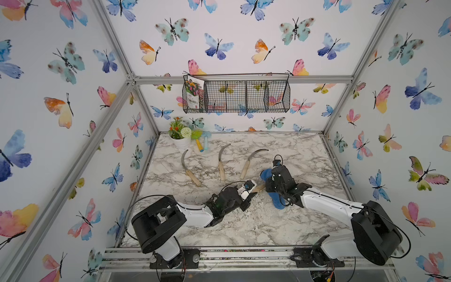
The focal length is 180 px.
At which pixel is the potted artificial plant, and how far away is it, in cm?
(180, 134), 102.3 cm
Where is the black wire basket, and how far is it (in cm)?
(271, 92), 98.6 cm
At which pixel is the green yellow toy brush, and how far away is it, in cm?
(196, 135), 119.7 cm
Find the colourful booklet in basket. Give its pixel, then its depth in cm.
(194, 87), 89.1 cm
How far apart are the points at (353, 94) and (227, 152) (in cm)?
78.8
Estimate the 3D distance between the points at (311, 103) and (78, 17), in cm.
116.5
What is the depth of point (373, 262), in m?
0.446
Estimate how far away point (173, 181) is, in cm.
99.2
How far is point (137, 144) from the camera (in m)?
1.057
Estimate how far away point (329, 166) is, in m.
1.056
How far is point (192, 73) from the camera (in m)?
0.953
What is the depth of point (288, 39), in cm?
83.0
